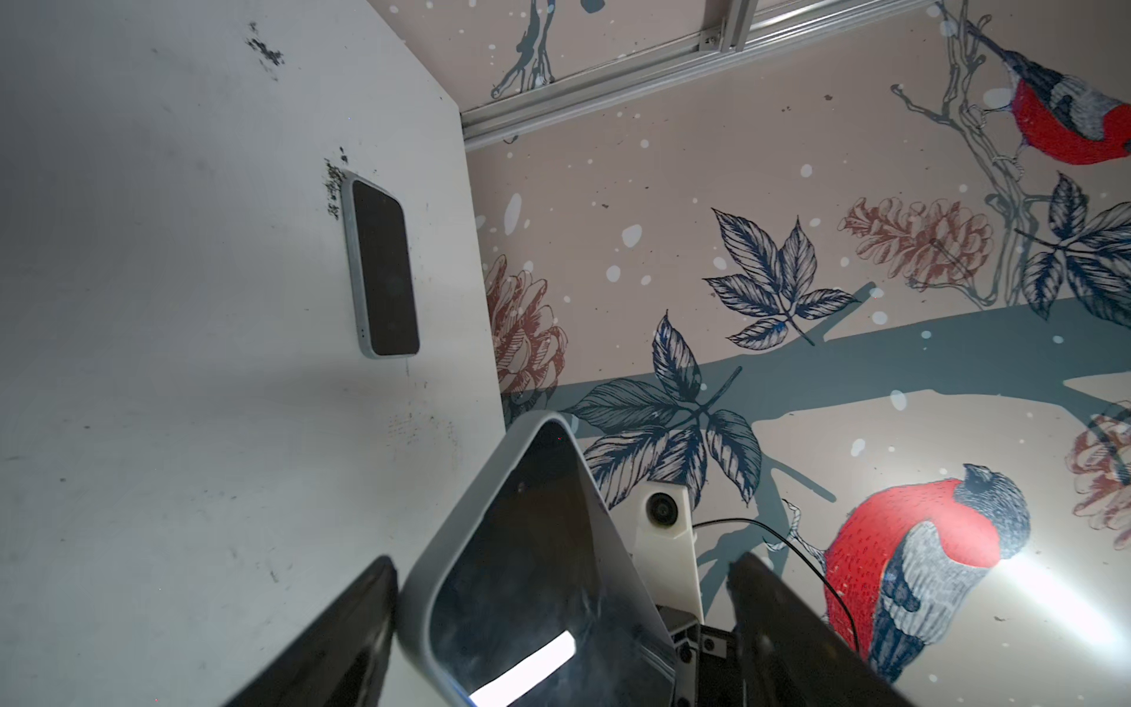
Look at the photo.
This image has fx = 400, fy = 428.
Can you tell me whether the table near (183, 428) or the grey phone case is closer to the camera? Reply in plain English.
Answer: The grey phone case is closest.
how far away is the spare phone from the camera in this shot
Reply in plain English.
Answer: About 37.0 centimetres.
